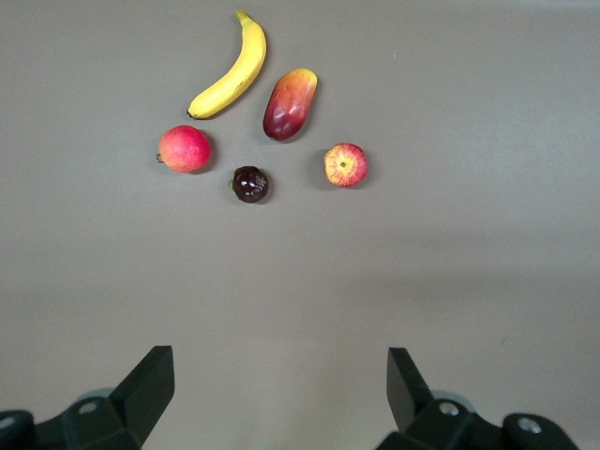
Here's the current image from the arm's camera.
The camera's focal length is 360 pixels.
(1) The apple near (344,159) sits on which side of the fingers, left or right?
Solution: Right.
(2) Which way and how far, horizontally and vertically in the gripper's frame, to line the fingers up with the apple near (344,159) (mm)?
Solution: Right: 73 millimetres and up: 133 millimetres.
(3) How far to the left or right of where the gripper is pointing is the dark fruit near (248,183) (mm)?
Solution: Left: 77 millimetres.
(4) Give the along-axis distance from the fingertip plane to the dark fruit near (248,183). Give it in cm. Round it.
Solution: 43 centimetres.
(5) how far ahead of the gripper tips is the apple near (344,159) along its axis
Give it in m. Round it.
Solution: 0.41 metres.
